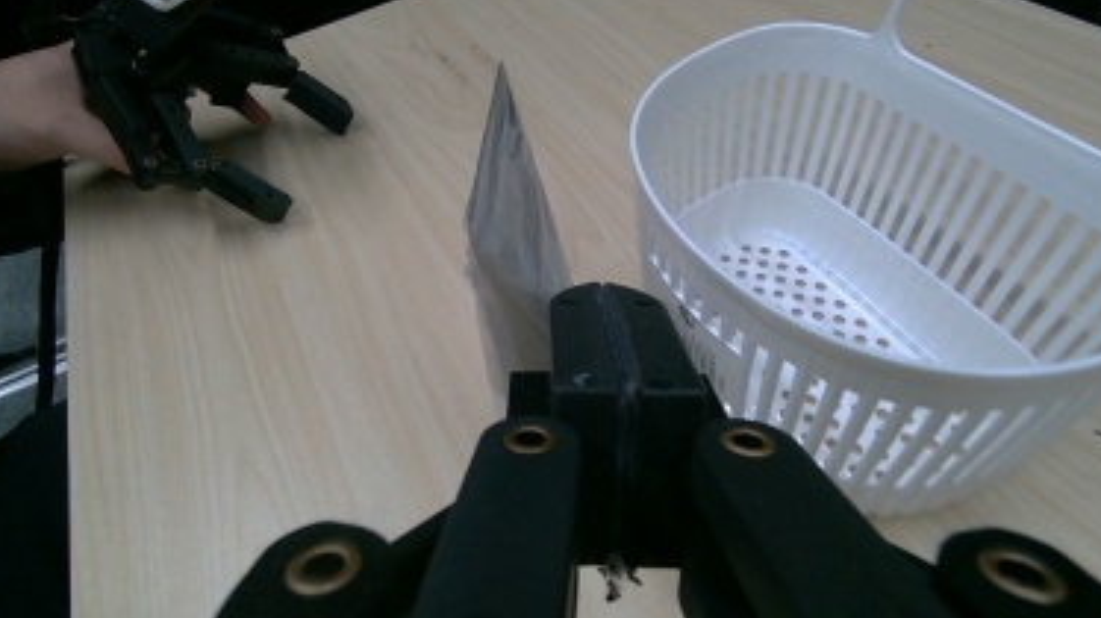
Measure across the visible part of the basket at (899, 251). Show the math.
Physical size ≈ 16.2 cm
Edges: (775, 28), (1053, 433)
Size in the image = √((1053 − 775)² + (433 − 28)²) = 491 px
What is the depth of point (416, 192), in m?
0.37
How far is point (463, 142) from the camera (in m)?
0.39
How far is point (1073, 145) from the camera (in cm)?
18.0
